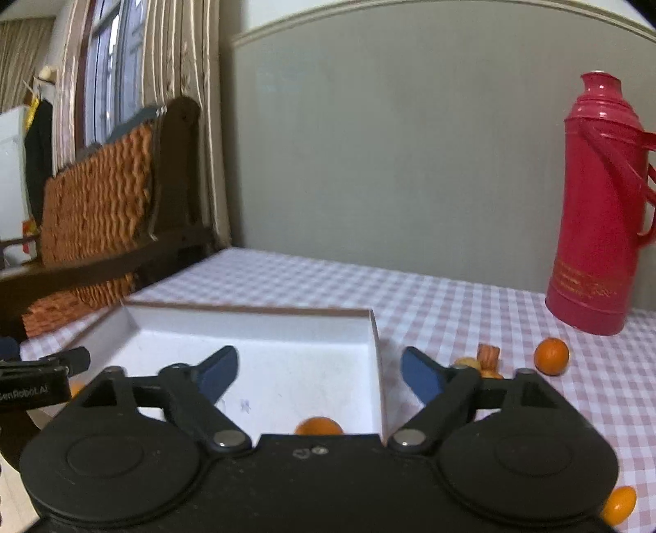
What's the depth to pixel x=299, y=294?
Answer: 0.473 meters.
Estimate the extra distance from the camera to pixel x=81, y=203 compared with pixel x=408, y=301.
Answer: 0.432 meters.
Identify the one closer to the camera: pixel x=330, y=285 or pixel x=265, y=252.
Answer: Pixel x=330, y=285.
Find the distance between pixel x=444, y=79 and the camera.
Answer: 0.419 meters.
Looking at this photo, what's the depth of pixel x=548, y=251?
Answer: 0.419 meters.
Please compute the straight-line distance between pixel x=299, y=294 and pixel x=330, y=285.
Answer: 0.059 meters.
